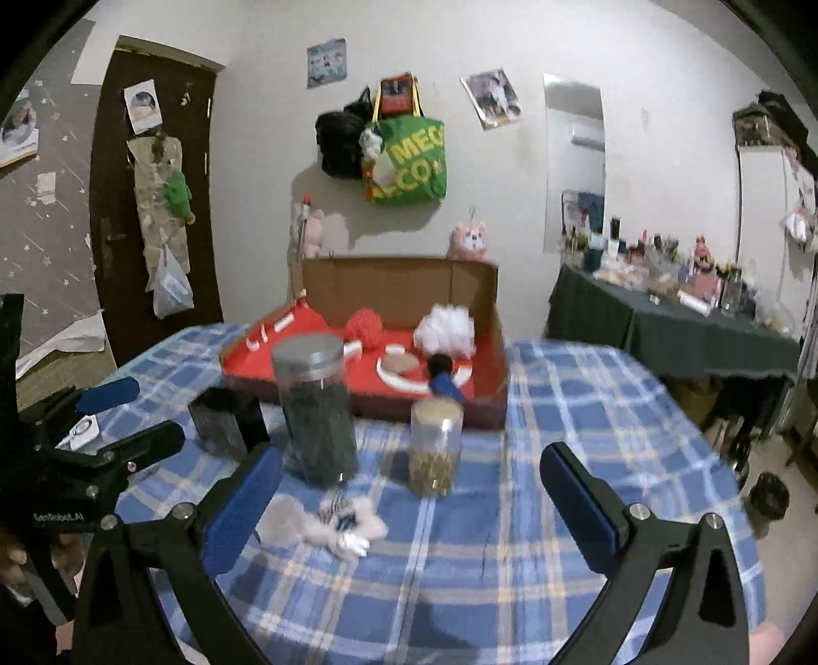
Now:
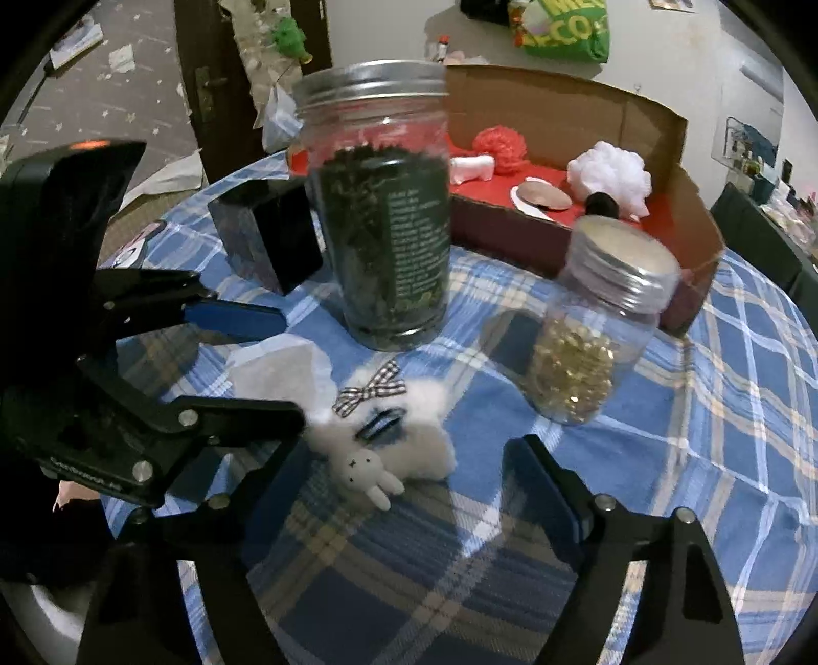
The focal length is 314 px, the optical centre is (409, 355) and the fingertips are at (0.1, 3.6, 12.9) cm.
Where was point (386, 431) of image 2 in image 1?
[349, 525]
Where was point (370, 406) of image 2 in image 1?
[337, 516]
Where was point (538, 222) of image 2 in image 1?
[397, 398]
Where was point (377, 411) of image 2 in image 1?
[340, 518]
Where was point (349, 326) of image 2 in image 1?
[308, 480]
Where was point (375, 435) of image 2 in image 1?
[345, 527]
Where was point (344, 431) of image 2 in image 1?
[330, 529]
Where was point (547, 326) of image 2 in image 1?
[410, 457]
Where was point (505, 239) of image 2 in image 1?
[380, 410]
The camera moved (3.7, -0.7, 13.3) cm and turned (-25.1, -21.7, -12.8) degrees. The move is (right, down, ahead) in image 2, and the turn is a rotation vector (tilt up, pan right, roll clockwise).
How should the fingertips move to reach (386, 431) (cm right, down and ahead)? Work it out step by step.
In image 1: (349, 525)
Lens distortion: too large to triangulate
Depth: about 11.9 cm
Right of the camera = (x - centre x) * depth / focal length = (386 - 409) * 11.9 / 314 = -0.9 cm
Down from the camera = (y - centre y) * depth / focal length = (431 - 355) * 11.9 / 314 = 2.9 cm
From the fingertips = (right, down, depth) - fingertips = (-0.9, 2.9, 11.9) - (0.1, 3.6, 12.9) = (-1.0, -0.7, -1.0) cm
Between the fingers? yes
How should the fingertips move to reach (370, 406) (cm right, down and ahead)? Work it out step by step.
In image 1: (337, 516)
Lens distortion: too large to triangulate
Depth: about 12.5 cm
Right of the camera = (x - centre x) * depth / focal length = (370 - 409) * 12.5 / 314 = -1.6 cm
Down from the camera = (y - centre y) * depth / focal length = (406 - 355) * 12.5 / 314 = 2.0 cm
From the fingertips = (right, down, depth) - fingertips = (-1.6, 2.0, 12.5) - (0.1, 3.6, 12.9) = (-1.7, -1.6, -0.4) cm
Between the fingers? maybe
